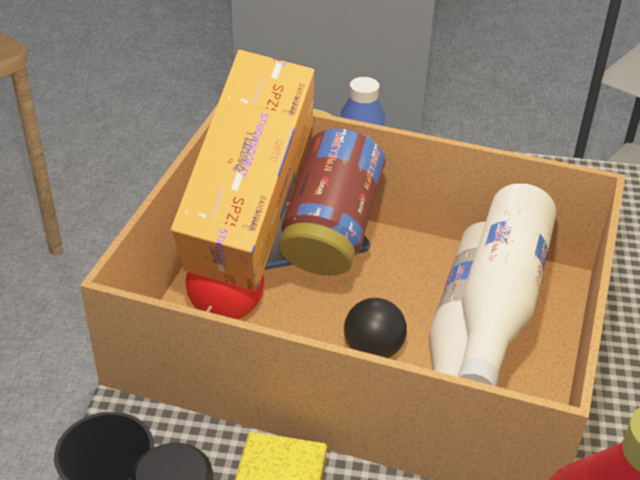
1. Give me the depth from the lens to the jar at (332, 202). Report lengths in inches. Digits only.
33.0
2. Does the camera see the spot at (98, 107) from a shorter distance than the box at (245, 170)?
Nope.
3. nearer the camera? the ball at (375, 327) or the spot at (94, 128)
ball at (375, 327)
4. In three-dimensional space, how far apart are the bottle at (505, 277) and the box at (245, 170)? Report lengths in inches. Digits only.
9.0
